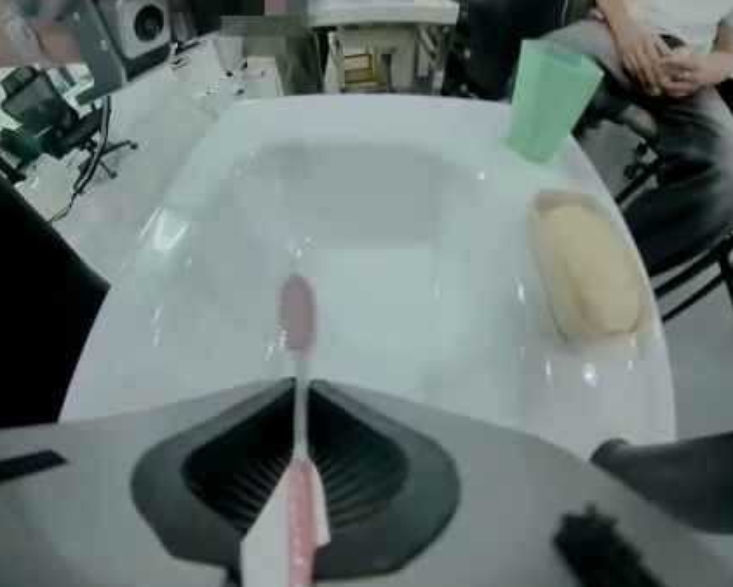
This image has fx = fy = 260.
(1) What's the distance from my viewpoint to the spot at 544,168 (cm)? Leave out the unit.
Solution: 21.1
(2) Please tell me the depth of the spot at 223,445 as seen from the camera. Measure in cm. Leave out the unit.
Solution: 6.8
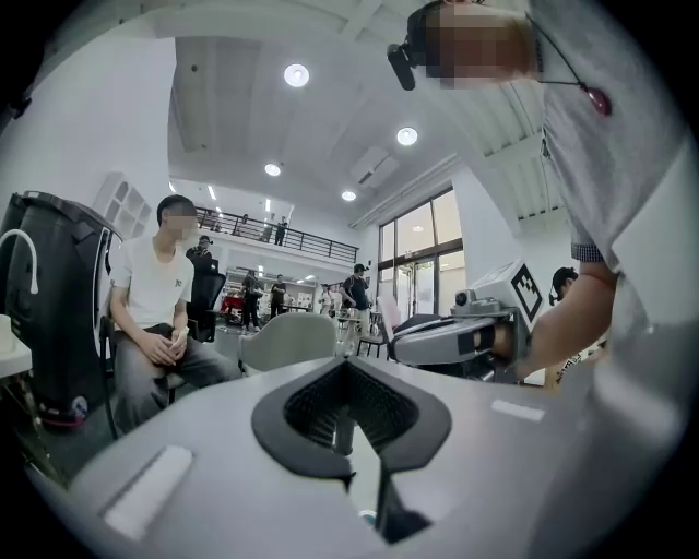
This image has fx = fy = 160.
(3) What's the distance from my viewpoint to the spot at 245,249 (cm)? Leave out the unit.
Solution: 523.1
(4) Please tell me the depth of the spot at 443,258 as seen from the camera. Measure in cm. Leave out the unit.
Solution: 424.3
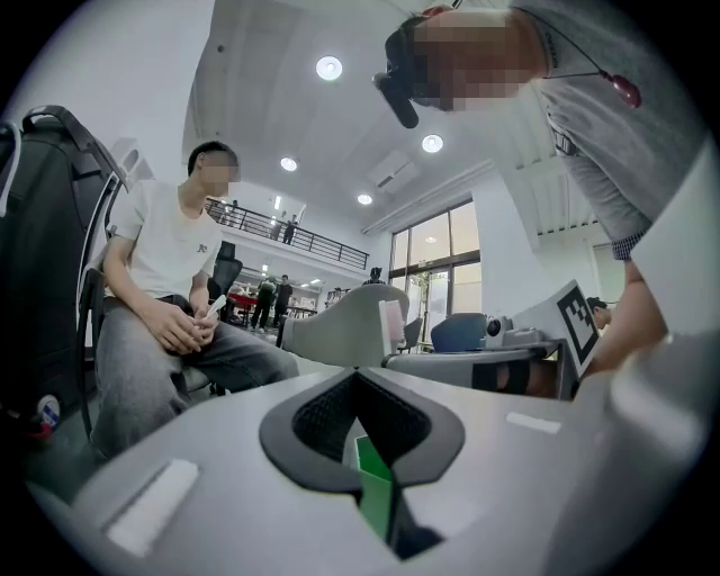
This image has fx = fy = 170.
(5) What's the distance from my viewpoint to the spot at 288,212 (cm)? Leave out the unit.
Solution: 640.6
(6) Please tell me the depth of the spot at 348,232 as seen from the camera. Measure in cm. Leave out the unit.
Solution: 710.4
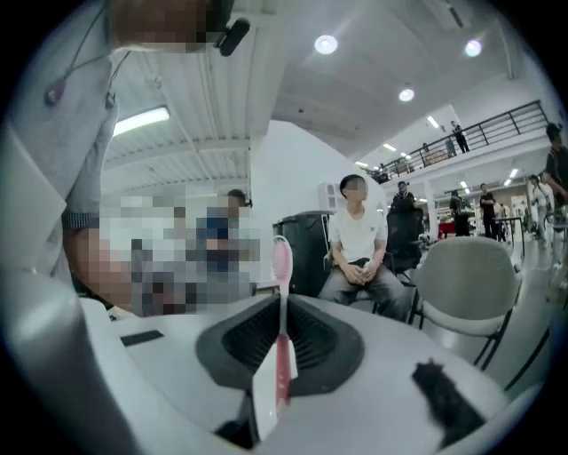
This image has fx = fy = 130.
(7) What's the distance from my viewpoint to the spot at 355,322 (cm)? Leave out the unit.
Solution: 6.4
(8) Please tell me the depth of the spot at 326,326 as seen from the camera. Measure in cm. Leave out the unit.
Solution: 6.5
